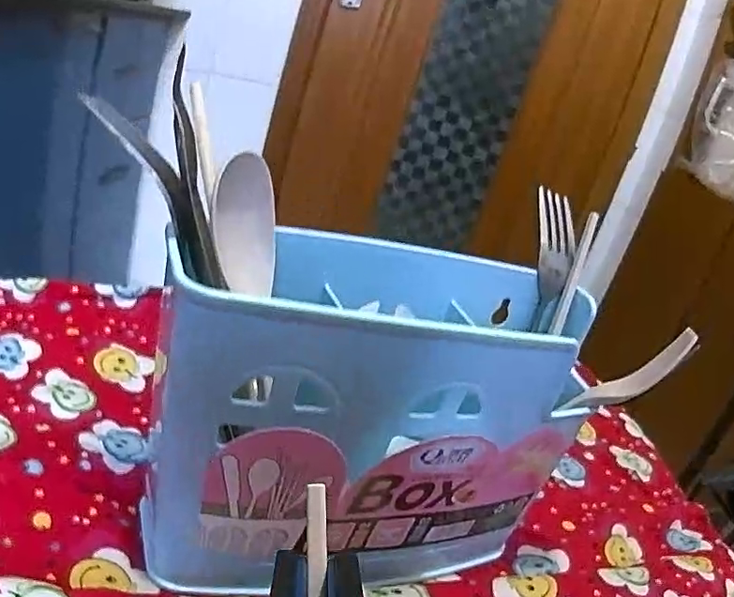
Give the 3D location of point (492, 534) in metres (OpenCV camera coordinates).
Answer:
(0.065, 0.116, 0.270)

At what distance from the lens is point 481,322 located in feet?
0.888

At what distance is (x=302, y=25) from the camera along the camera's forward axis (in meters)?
1.233

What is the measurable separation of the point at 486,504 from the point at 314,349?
5.04 inches

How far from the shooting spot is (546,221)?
275mm

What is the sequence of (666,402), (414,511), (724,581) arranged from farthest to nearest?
(666,402)
(724,581)
(414,511)

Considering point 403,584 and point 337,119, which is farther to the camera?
point 337,119

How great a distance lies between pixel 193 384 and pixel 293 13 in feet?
4.229

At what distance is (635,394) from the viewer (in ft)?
0.767

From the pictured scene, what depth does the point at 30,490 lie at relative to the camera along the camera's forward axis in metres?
0.227

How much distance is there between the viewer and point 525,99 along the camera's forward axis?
131.9cm

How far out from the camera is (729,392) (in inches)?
33.72

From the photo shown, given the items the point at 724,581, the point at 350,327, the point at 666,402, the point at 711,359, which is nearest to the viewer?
the point at 350,327

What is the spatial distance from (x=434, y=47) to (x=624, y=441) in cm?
109.1

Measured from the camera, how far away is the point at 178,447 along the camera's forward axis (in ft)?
0.593

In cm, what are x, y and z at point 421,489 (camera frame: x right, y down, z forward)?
(2.2, 7.3, 21.6)

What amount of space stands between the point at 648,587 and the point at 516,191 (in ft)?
4.079

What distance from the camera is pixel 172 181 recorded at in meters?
0.178

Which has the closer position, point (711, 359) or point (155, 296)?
point (155, 296)

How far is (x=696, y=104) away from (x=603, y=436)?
3.654 ft

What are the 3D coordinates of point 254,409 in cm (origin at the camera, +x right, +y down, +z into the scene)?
(-3.5, 3.4, 17.6)

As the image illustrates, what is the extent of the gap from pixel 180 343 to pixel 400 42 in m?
1.259

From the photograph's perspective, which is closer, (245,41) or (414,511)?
(414,511)
